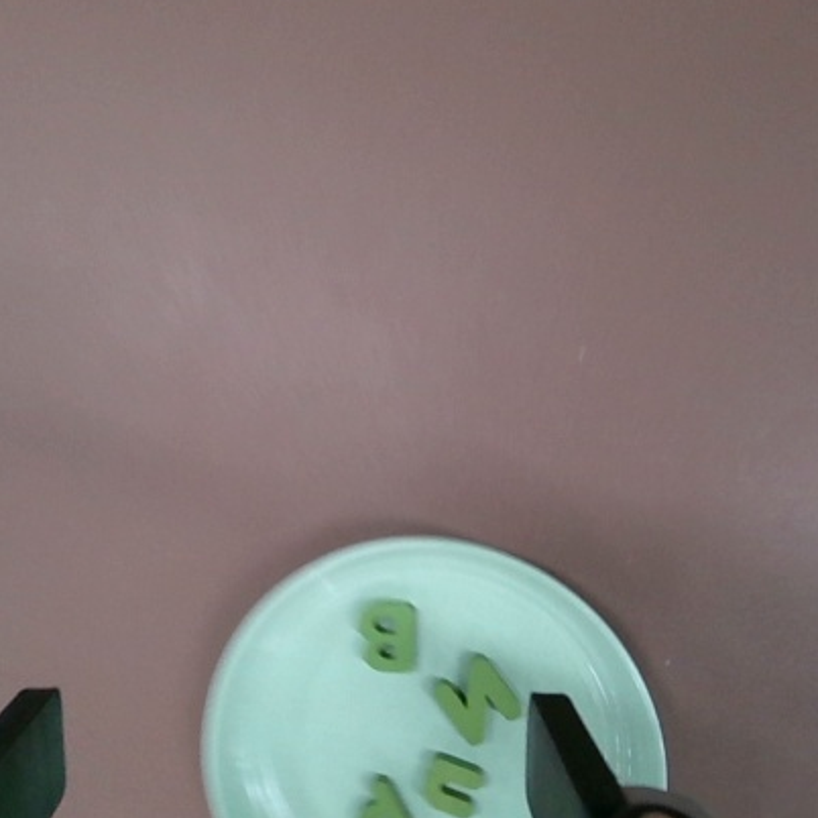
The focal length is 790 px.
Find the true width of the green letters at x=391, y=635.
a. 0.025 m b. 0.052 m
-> a. 0.025 m
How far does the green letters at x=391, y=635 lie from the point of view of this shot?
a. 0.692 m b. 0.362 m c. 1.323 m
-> b. 0.362 m
